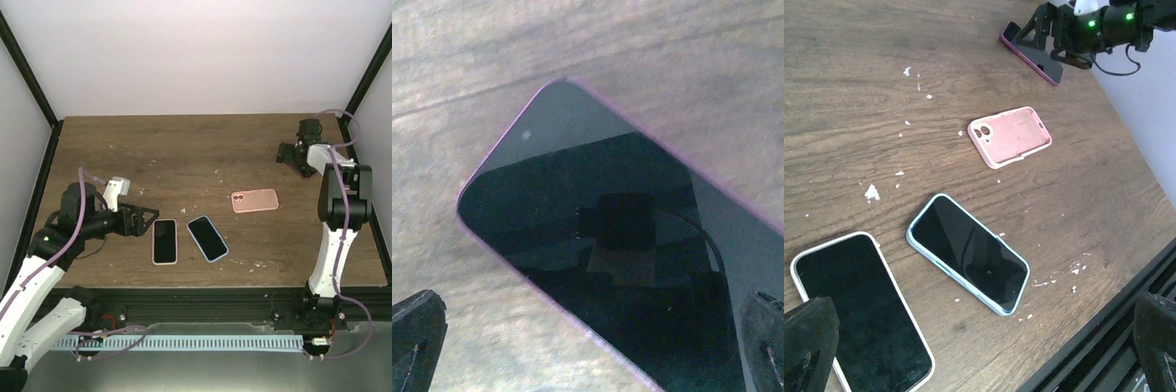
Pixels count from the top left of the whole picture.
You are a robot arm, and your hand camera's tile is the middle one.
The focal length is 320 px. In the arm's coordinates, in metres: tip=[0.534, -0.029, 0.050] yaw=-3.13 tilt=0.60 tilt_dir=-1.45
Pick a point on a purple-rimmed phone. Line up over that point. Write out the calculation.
Purple-rimmed phone: pixel (639, 262)
Where the gripper would land: (597, 299)
Gap right in the picture ~ 0.015 m
Gap up in the picture ~ 0.013 m
Picture right, in the arm's axes = (cos(yaw), sin(yaw)) = (cos(-3.13), sin(-3.13)) = (-1.000, -0.012)
Picture up, in the arm's axes = (-sin(yaw), cos(yaw)) = (0.012, -1.000)
Move = gap right * picture right + gap up * picture up = 0.015 * (-1.000, -0.012) + 0.013 * (0.012, -1.000) = (-0.015, -0.013) m
Goal = tip + move = (0.534, -0.029) + (-0.015, -0.013) = (0.519, -0.042) m
Distance to move = sqrt((-0.015)**2 + (-0.013)**2) = 0.01985 m
Already lined up (within 0.02 m)? 0.01985 < 0.02, so yes
